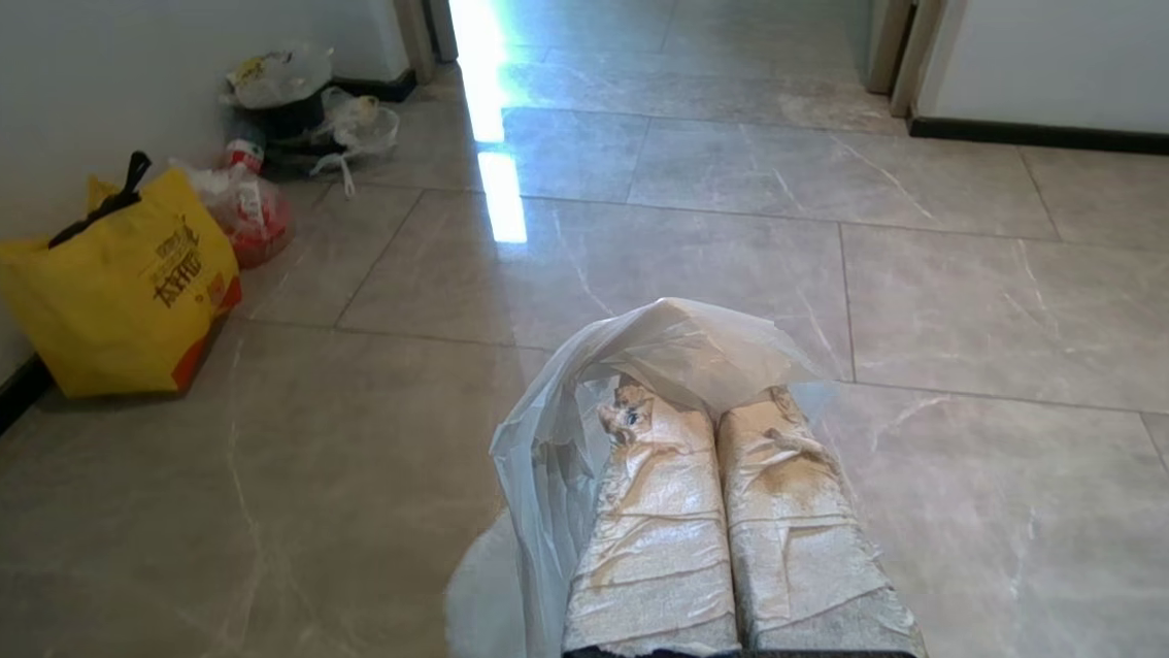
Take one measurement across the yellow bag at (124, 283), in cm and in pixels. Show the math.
Real span ≈ 24.6 cm
Edges: (84, 220), (188, 382)
Span in the image = sqrt((188 - 84)^2 + (382 - 220)^2) = 193 px
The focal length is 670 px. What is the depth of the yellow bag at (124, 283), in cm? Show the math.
Distance from the camera = focal length * real span / span in the image = 670 * 24.6 / 193 = 85.4 cm
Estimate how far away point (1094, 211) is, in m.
1.307
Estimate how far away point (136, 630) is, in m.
0.745
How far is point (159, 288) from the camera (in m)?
0.922
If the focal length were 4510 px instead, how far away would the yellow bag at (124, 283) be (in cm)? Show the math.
Distance from the camera = focal length * real span / span in the image = 4510 * 24.6 / 193 = 574.8 cm
